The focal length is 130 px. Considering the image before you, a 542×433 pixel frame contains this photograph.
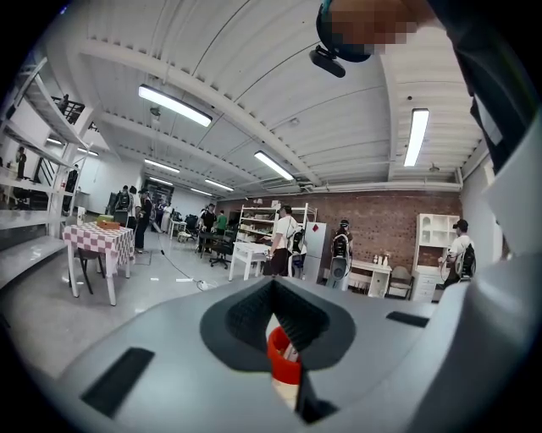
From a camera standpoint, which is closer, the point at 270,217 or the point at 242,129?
the point at 242,129

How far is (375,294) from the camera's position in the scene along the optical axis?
2.036m

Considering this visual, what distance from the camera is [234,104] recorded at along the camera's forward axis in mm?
1476

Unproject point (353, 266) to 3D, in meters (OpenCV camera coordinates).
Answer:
(1.746, 1.107, 2.343)

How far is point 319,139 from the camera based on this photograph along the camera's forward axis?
6.546 ft

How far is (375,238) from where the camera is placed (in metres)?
2.494

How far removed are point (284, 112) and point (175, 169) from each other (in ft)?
12.078

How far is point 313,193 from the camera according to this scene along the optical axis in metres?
3.815

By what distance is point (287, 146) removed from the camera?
240.5cm

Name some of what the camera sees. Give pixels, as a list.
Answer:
- red container [280,359]

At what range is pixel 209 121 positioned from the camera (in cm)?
147.8

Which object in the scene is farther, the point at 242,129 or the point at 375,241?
the point at 375,241

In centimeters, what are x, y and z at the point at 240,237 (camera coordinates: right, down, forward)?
(-118.8, 85.5, 481.0)

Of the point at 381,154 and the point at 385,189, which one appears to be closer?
the point at 381,154

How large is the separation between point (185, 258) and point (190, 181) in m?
3.585

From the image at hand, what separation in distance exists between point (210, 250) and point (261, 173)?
3.004 m

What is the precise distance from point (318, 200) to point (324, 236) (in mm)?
1283

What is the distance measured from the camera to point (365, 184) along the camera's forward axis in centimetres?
250.6
